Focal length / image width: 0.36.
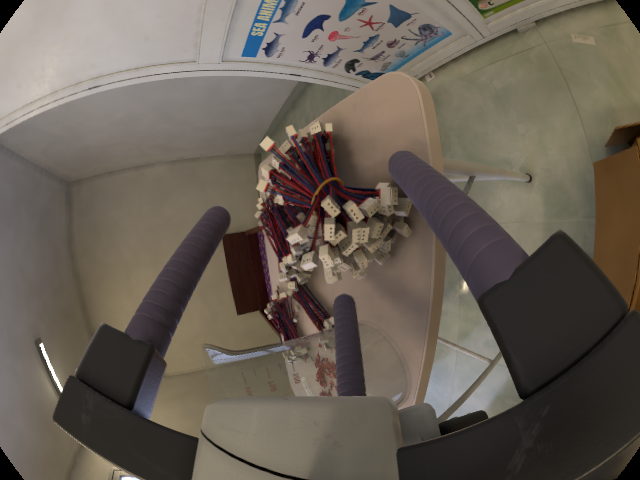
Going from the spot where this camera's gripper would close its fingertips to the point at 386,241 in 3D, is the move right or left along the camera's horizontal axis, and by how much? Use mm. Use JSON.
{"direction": "right", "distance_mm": 41}

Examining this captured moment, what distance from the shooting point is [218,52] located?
427 millimetres

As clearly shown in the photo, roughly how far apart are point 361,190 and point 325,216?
33 millimetres

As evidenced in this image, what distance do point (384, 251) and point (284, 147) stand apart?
0.127 m

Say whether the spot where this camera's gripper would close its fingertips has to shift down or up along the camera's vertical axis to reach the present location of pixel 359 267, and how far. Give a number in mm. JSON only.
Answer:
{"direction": "down", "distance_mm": 24}

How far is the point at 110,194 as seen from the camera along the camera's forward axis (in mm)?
1822

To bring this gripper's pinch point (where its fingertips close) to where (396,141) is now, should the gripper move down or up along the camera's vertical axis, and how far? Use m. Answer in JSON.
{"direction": "up", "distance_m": 0.063}

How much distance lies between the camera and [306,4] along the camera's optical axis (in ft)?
1.067

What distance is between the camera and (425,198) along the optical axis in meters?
0.069

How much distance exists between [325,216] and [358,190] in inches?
1.21

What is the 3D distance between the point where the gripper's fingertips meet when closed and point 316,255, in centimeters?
1.5

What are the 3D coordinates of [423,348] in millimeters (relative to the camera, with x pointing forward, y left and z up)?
(146, -77, -81)

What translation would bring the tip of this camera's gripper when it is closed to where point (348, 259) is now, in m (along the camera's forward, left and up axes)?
(0.014, -0.019, -0.018)

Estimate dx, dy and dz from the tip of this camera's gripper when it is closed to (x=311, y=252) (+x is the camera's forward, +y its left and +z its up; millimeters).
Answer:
(4, 6, -13)

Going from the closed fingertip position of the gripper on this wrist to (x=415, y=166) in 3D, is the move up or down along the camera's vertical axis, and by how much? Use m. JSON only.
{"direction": "up", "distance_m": 0.025}

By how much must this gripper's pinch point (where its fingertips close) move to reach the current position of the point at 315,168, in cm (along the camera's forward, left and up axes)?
(3.9, 0.4, 5.3)

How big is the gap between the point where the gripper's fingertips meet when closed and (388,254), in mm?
55

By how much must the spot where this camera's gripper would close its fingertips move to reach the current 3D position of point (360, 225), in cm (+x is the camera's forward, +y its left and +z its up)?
(-1.0, -2.3, 0.3)

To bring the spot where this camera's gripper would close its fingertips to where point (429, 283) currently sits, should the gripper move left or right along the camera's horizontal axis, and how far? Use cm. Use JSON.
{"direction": "right", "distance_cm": 7.2}

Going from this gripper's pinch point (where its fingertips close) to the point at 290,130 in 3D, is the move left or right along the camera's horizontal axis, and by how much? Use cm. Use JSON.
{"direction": "left", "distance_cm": 2.4}
